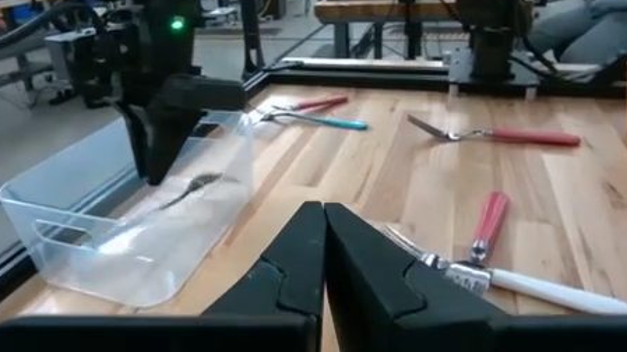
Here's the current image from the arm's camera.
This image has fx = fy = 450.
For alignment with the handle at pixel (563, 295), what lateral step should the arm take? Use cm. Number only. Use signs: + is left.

-17.7

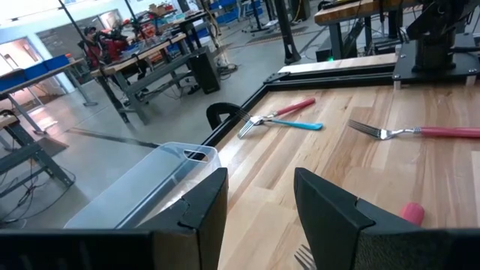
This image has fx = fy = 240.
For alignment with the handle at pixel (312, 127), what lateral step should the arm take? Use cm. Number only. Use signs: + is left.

-12.2

